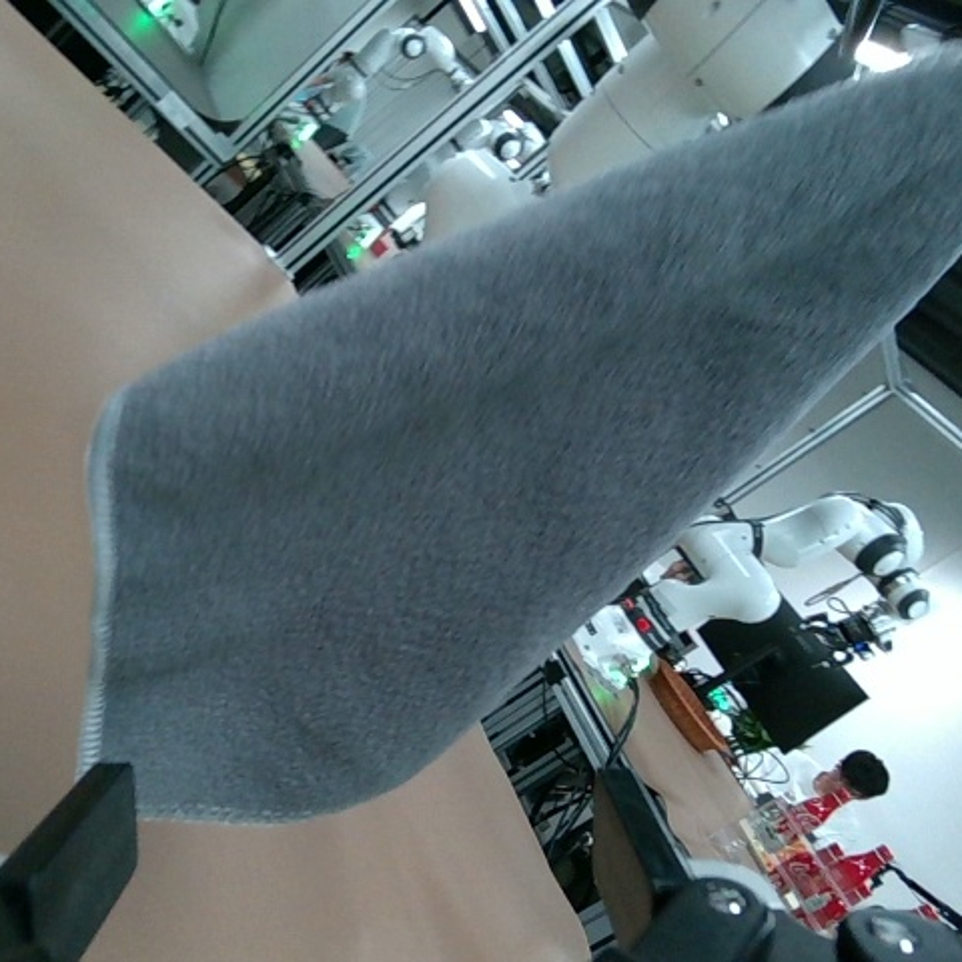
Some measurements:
If the gripper were to line up with the towel at column 492, row 502, would it shift left or right? Answer in a sentence.
The answer is right.
Looking down the gripper's axis, how far ahead of the tips is the towel at column 492, row 502? Tell me briefly.
17 millimetres along the approach axis.
